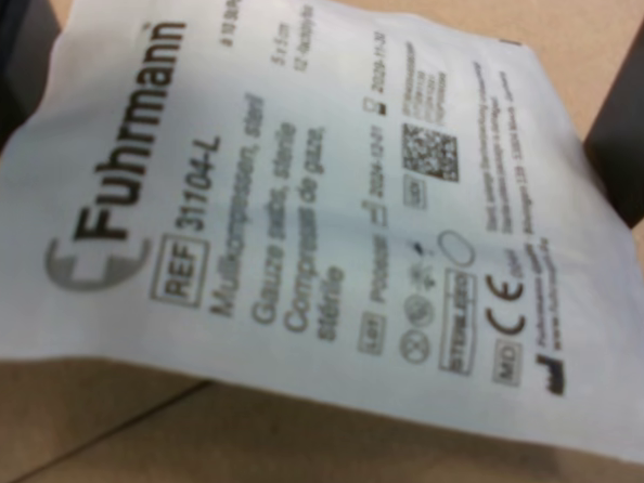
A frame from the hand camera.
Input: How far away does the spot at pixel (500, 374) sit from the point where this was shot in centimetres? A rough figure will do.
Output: The depth at the spot at pixel (500, 374) is 8cm.
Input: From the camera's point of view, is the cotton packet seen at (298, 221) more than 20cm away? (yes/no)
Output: no
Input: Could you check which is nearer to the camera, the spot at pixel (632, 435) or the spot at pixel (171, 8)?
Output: Between the spot at pixel (632, 435) and the spot at pixel (171, 8), the one that comes first in depth is the spot at pixel (632, 435).
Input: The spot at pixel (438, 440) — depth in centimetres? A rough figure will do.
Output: The z-distance from the camera to the spot at pixel (438, 440) is 9cm.
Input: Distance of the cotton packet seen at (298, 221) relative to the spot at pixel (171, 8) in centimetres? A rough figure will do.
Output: Taking depth into account, the spot at pixel (171, 8) and the cotton packet seen at (298, 221) are 4cm apart.
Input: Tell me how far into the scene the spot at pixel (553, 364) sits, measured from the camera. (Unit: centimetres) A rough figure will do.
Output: In this image, the depth of the spot at pixel (553, 364) is roughly 8cm.
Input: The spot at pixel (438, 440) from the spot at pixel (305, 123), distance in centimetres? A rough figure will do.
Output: Measured in 3D, the distance from the spot at pixel (438, 440) to the spot at pixel (305, 123) is 5cm.
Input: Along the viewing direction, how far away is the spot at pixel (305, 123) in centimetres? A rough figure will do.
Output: The depth of the spot at pixel (305, 123) is 9cm.
